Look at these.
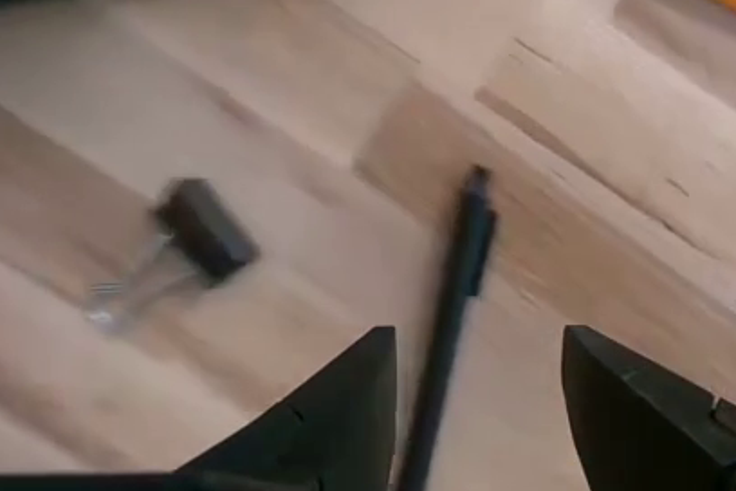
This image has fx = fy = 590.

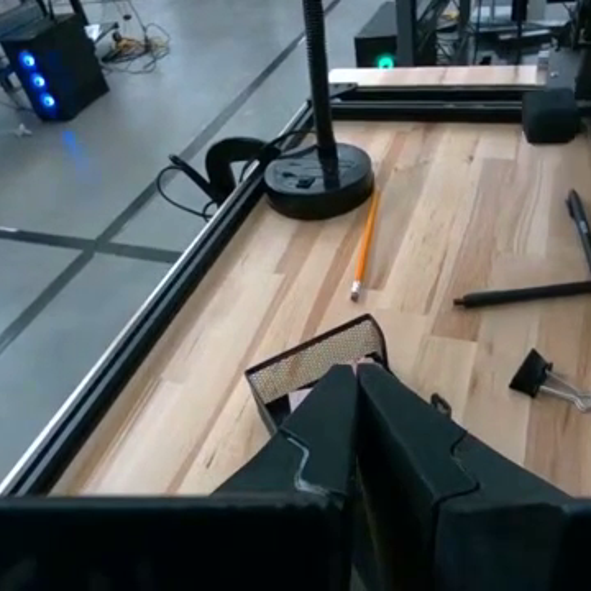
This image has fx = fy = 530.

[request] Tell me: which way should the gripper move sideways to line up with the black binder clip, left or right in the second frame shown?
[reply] right
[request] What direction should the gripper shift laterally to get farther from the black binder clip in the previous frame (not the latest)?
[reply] right
